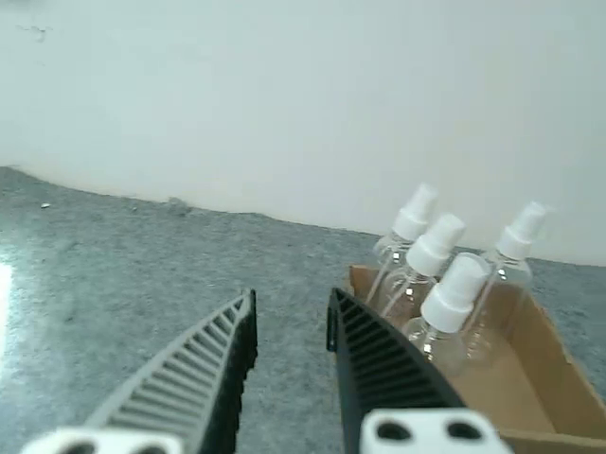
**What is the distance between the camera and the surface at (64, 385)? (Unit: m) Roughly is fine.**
0.32 m

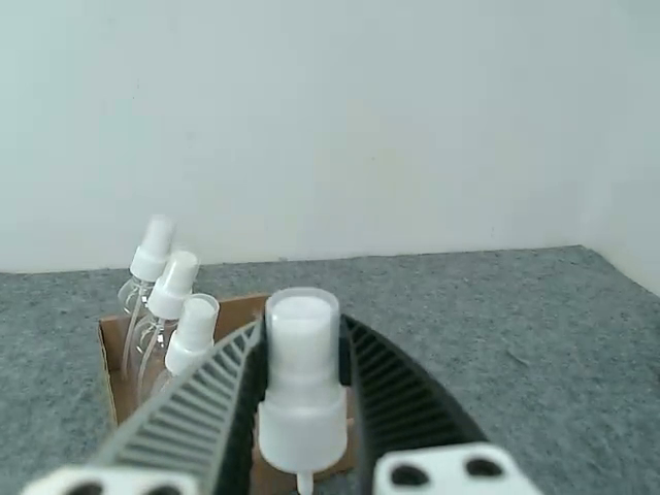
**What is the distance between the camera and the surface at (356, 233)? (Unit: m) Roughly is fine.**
0.64 m

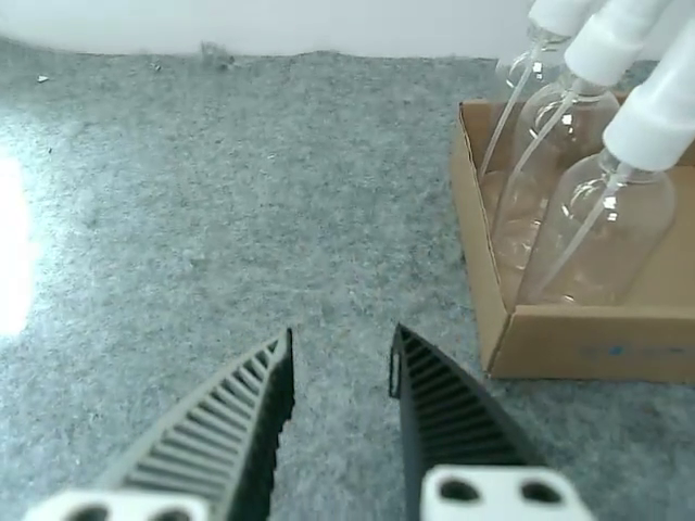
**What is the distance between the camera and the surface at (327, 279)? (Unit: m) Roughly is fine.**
0.28 m

